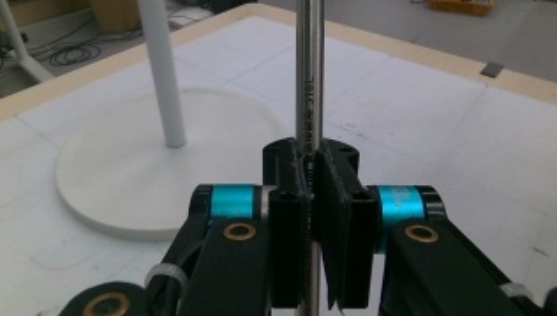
Question: What's the distance to the spot at pixel (203, 216) from the camera position?
Answer: 8.2 cm

Question: Taking depth into account, what's the distance between the spot at pixel (203, 216) and the spot at pixel (235, 6)?
Answer: 156.2 cm

Question: closest to cam between the spot at pixel (113, 25) and the spot at pixel (349, 71)?
Answer: the spot at pixel (349, 71)

